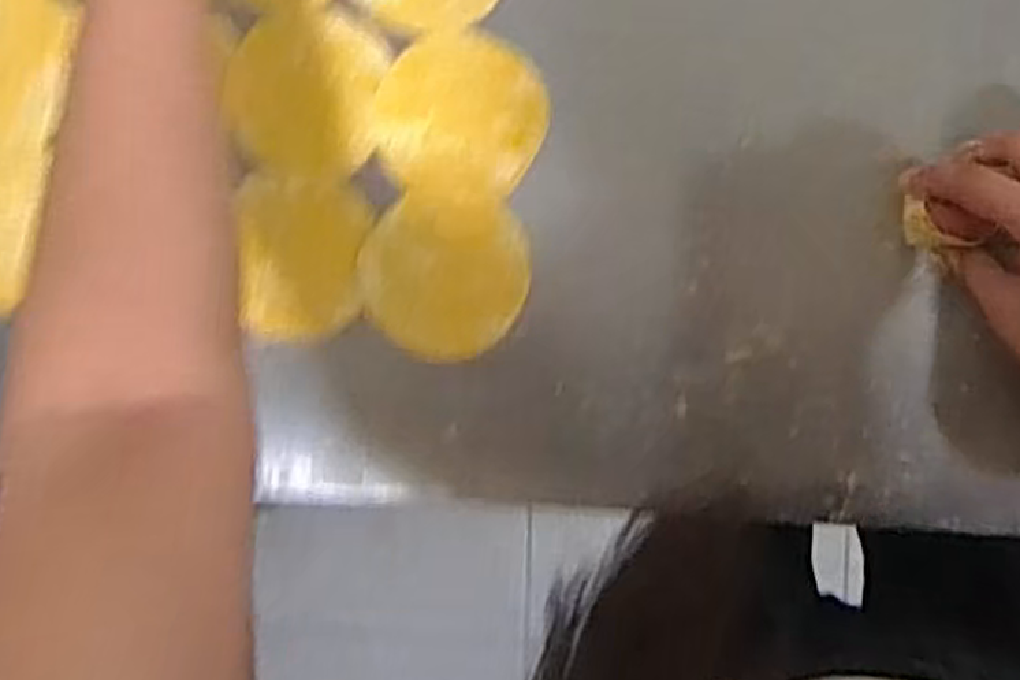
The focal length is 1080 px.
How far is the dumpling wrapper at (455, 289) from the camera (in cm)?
54.0
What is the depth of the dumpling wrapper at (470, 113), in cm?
53.4
